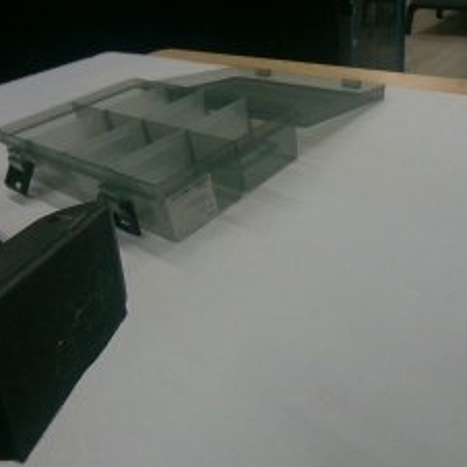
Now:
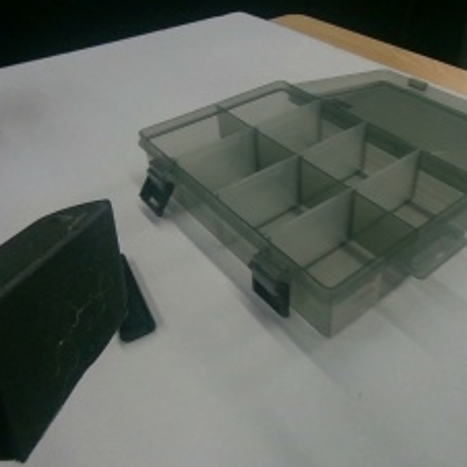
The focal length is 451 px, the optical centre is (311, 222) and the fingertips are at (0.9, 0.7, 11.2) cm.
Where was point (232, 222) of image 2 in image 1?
[80, 169]
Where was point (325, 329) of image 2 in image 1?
[170, 233]
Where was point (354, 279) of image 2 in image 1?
[178, 178]
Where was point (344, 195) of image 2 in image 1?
[178, 134]
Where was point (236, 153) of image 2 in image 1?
[90, 131]
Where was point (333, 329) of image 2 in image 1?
[177, 232]
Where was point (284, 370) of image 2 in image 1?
[137, 271]
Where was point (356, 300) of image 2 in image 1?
[192, 204]
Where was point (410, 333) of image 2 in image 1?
[246, 226]
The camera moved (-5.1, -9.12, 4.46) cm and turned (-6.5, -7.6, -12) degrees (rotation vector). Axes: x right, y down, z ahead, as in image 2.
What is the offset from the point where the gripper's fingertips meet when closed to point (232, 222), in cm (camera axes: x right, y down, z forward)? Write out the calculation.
In image 1: (80, 169)
Lens distortion: small
Without the rotation = (80, 169) rotated by (6.5, 7.6, 12) degrees = (167, 81)
Shift in y = 81 - 222 = -141 px
Pixels from centre = 81 - 222 = -141 px
Depth = (focal length * move down - pixels from centre * move ahead) / shift = (451 * (-9.12) - (-141) * 4.46) / (-141) = (-4113.12 - (-628.86)) / (-141) = -3484.26 / (-141) = 24.7 cm
Right of the camera = (x - centre x) * depth / focal length = (232 - 311) * 24.7 / 451 = -4.3 cm
Down from the camera = (y - centre y) * depth / focal length = (222 - 222) * 24.7 / 451 = 0.0 cm
From the fingertips = (right, down, depth) - fingertips = (-4.3, 0.0, 24.7) - (0.9, 0.7, 11.2) = (-5.2, -0.7, 13.5) cm
Between the fingers? no
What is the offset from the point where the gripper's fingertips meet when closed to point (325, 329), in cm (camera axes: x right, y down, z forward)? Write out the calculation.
In image 1: (170, 233)
Lens distortion: small
Without the rotation = (170, 233) rotated by (6.5, 7.6, 12) degrees = (238, 160)
Shift in y = 160 - 329 = -169 px
Pixels from centre = 160 - 222 = -62 px
Depth = (focal length * move down - pixels from centre * move ahead) / shift = (451 * (-9.12) - (-62) * 4.46) / (-169) = (-4113.12 - (-276.52)) / (-169) = -3836.6 / (-169) = 22.7 cm
Right of the camera = (x - centre x) * depth / focal length = (325 - 311) * 22.7 / 451 = 0.7 cm
Down from the camera = (y - centre y) * depth / focal length = (329 - 222) * 22.7 / 451 = 5.4 cm
From the fingertips = (right, down, depth) - fingertips = (0.7, 5.4, 22.7) - (0.9, 0.7, 11.2) = (-0.2, 4.7, 11.5) cm
Between the fingers? no
